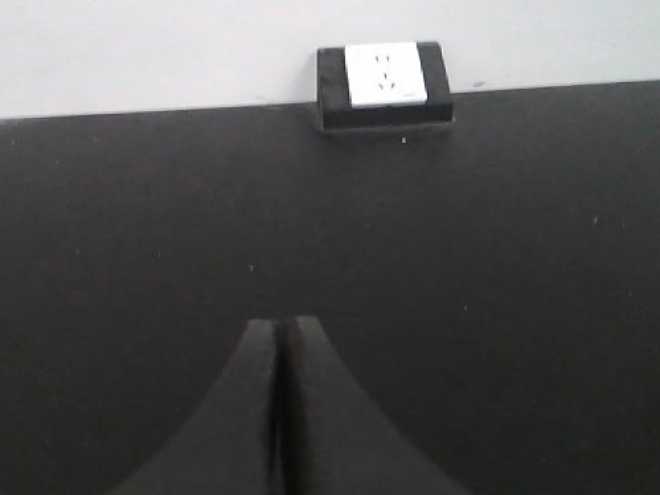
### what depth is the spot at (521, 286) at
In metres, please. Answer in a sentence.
The distance between the lens and the spot at (521, 286) is 0.494 meters.

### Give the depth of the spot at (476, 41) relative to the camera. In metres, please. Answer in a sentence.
The depth of the spot at (476, 41) is 0.787 meters.

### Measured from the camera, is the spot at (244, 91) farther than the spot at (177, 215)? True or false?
True

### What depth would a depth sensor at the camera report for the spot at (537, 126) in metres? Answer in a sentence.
The range from the camera to the spot at (537, 126) is 0.728 meters.

